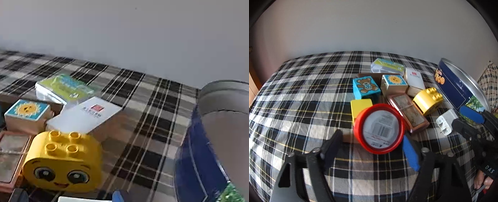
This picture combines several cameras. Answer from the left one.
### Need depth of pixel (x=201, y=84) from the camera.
It's roughly 39.0 cm from the lens.

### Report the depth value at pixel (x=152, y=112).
About 29.5 cm.

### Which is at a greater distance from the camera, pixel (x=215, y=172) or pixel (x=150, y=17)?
pixel (x=150, y=17)

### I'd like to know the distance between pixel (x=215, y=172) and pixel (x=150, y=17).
Estimated: 30.7 cm.

